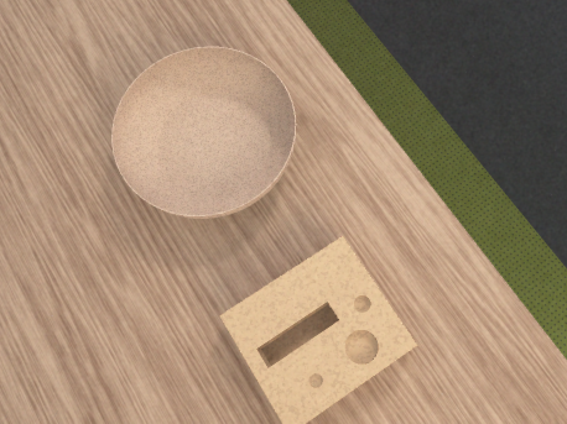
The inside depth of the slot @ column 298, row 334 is 1.1 in.
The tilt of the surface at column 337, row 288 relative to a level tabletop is 0 deg.
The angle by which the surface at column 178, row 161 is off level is 0 deg.
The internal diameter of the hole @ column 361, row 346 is 1.0 in.
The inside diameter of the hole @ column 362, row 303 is 0.5 in.
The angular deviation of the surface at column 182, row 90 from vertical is 54 deg.
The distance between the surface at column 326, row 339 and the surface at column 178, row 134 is 9.6 in.
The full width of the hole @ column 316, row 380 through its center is 0.4 in.
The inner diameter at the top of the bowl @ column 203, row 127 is 6.4 in.
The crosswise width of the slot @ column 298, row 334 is 0.7 in.
